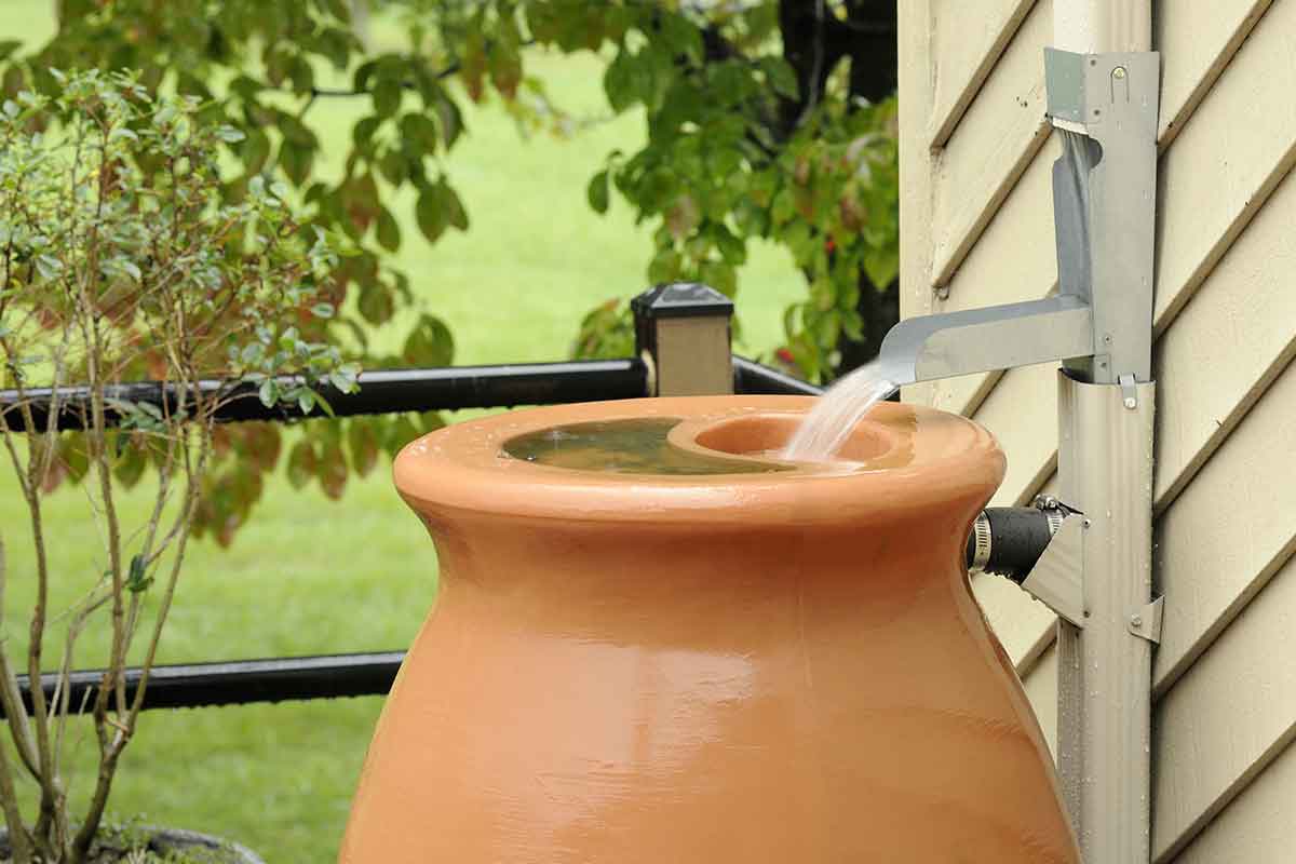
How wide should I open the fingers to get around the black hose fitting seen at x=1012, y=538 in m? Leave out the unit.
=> 0.06
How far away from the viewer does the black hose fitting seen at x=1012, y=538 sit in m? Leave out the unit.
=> 2.11
